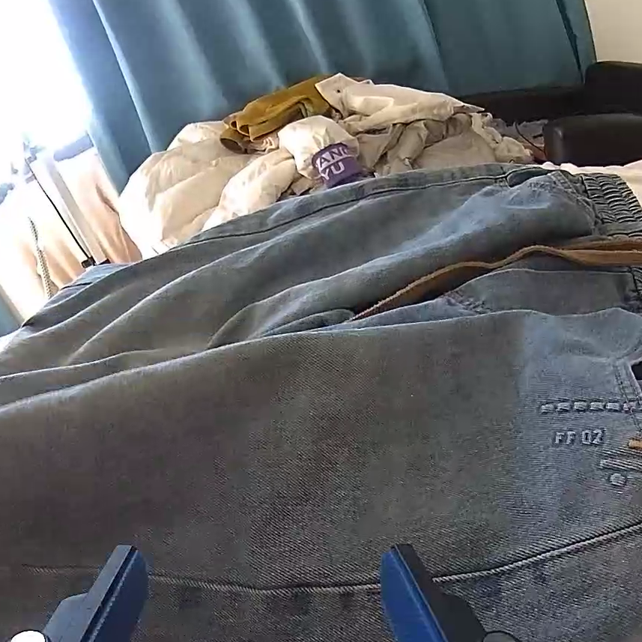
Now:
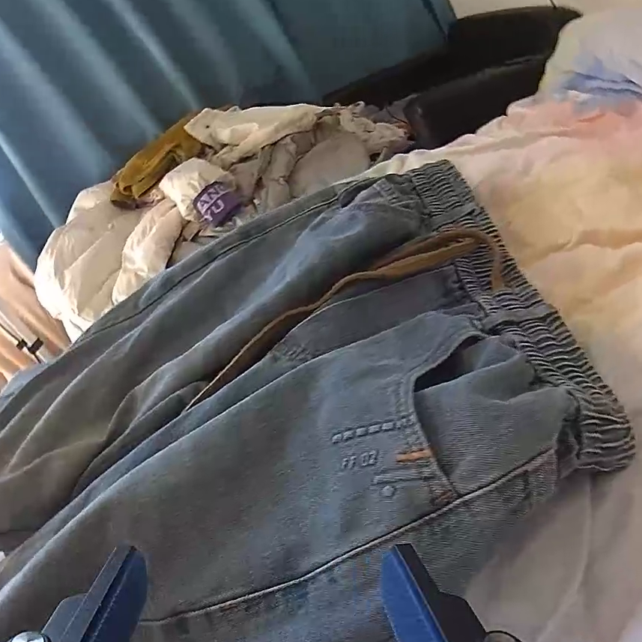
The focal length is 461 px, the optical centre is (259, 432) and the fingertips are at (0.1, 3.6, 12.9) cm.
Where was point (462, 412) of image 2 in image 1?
out of view
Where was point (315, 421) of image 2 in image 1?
[517, 383]
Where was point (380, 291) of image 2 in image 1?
[564, 274]
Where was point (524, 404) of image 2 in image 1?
out of view
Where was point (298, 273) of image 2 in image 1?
[478, 229]
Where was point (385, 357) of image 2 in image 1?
[588, 337]
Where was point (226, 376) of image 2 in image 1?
[385, 309]
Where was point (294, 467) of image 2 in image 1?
[487, 429]
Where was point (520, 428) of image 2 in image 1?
out of view
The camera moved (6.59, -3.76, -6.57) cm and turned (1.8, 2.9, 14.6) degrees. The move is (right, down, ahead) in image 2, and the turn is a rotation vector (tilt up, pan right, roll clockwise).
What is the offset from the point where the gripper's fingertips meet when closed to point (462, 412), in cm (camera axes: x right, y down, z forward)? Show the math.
In image 1: out of view, so can't triangulate
Depth by eye ≈ 19.9 cm
Right of the camera ≈ 9.4 cm
Down from the camera ≈ -0.9 cm
Offset = (right, down, depth) - fingertips = (9.4, -0.9, 19.9) - (0.1, 3.6, 12.9) = (9.3, -4.5, 7.0) cm
Between the fingers? no
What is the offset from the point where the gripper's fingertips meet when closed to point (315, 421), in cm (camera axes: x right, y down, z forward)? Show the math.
In image 1: (517, 383)
Lens distortion: too large to triangulate
Depth by eye ≈ 25.4 cm
Right of the camera = (x - centre x) × depth / focal length = (315 - 259) × 25.4 / 461 = 3.1 cm
Down from the camera = (y - centre y) × depth / focal length = (421 - 432) × 25.4 / 461 = -0.6 cm
Offset = (right, down, depth) - fingertips = (3.1, -0.6, 25.4) - (0.1, 3.6, 12.9) = (3.0, -4.2, 12.5) cm
Between the fingers? no
